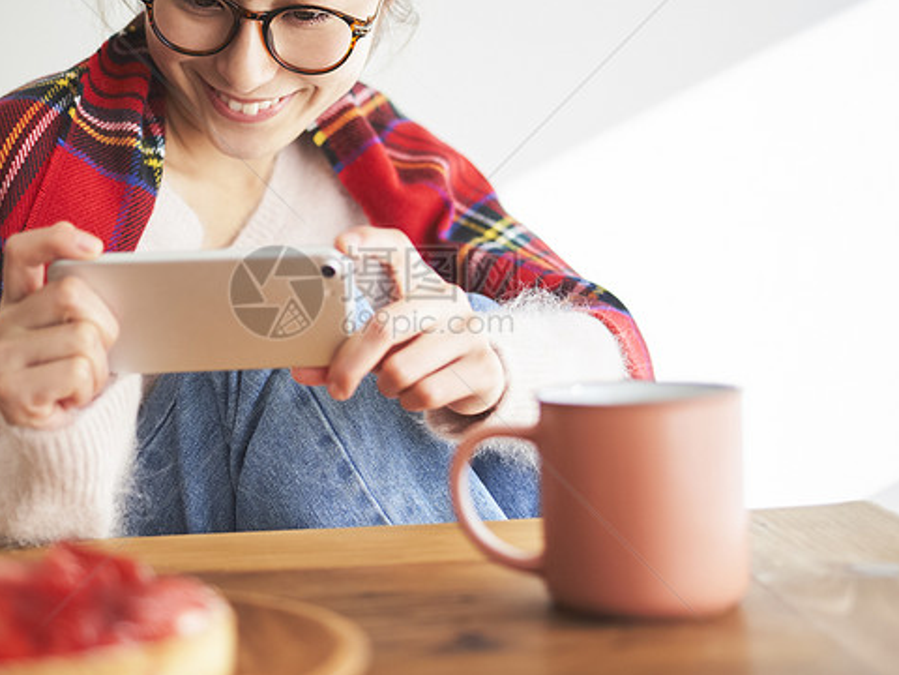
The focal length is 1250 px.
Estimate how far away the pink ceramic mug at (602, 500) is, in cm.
57.1
